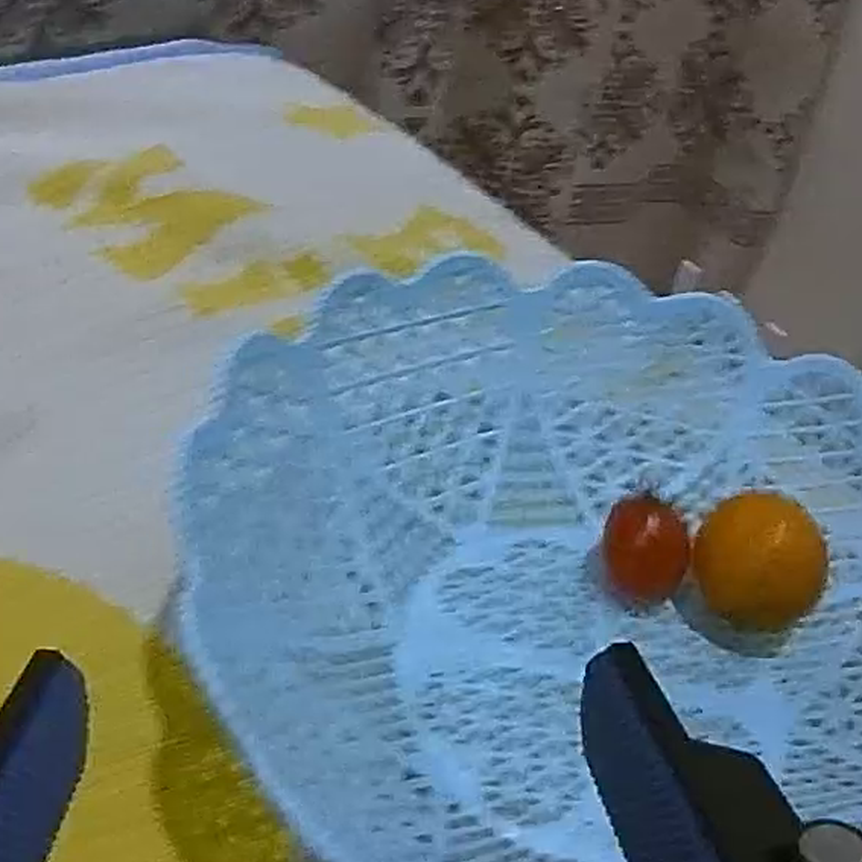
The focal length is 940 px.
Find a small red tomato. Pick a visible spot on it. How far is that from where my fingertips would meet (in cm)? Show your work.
Where the fingertips would meet: pixel (330, 664), depth ≈ 13.1 cm
Small red tomato: pixel (643, 546), depth ≈ 22.9 cm
Ahead = object depth - fingertip depth = 22.9 - 13.1 = 9.8 cm
Right of the fingertips ≈ 8.0 cm
Down from the fingertips ≈ -0.3 cm
Total distance = √(ahead² + right² + down²) = √(9.8² + 8.0² + (-0.3)²) = 12.7 cm
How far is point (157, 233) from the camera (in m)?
0.337
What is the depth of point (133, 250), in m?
0.328
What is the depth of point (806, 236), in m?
0.931
